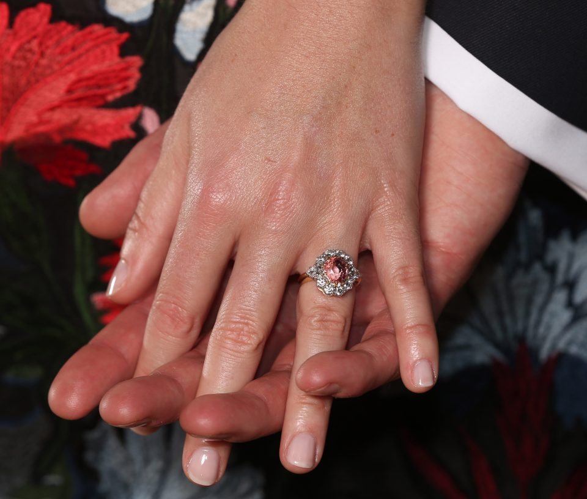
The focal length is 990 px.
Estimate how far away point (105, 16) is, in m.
0.333
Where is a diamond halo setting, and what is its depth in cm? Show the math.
Position in the image: (334, 273)
Edges: (306, 271), (360, 275)
Apparent size = √((360 − 306)² + (275 − 271)²) = 54 px
Physical size ≈ 1.6 cm
Depth = focal length × physical size ÷ apparent size = 990 × 1.6 ÷ 54 = 29.3 cm
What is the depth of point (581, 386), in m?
0.323
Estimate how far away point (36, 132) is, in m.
0.323
